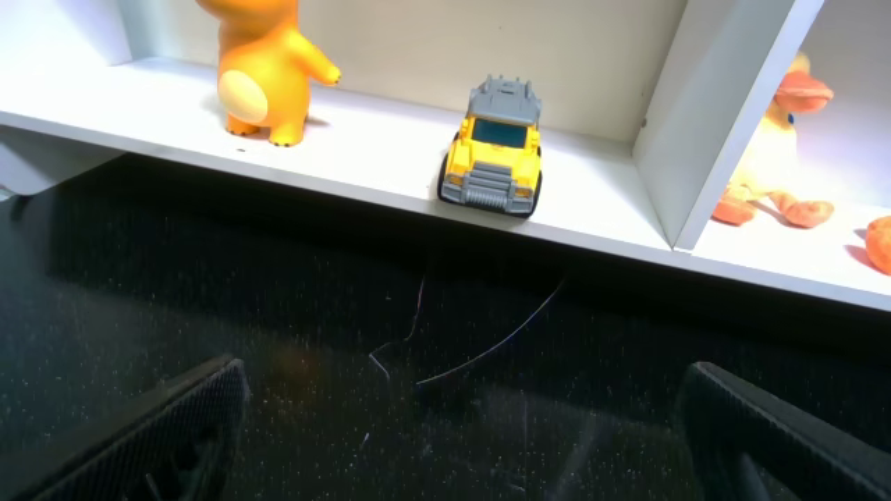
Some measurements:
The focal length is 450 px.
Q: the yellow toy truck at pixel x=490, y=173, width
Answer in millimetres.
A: 53
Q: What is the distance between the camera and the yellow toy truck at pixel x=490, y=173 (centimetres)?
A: 26.3
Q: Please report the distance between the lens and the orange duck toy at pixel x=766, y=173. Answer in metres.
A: 0.327
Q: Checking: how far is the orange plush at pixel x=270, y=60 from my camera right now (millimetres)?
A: 306
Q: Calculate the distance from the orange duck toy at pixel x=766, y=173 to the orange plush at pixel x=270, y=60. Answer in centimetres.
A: 36.2
